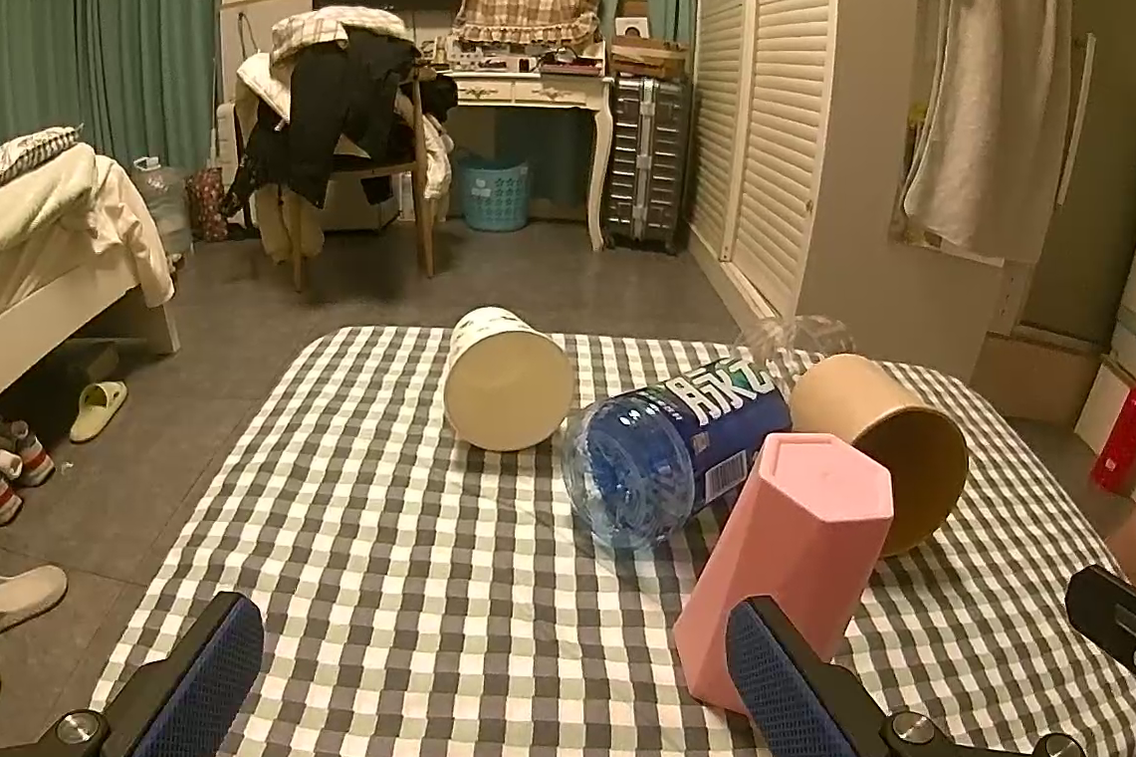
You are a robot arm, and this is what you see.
Prompt: What does the white paper cup at (x=507, y=380) measure across? I need it in centimetres.
Response: I'd estimate 7.1 centimeters.

Prompt: Which of these is closer to the viewer: the pink hexagonal cup at (x=805, y=529) or the white paper cup at (x=507, y=380)?
Response: The pink hexagonal cup is closer to the camera.

Prompt: At what distance from the camera does the brown paper cup at (x=850, y=398) appear? I need it in centimetres.
Response: Roughly 26.7 centimeters.

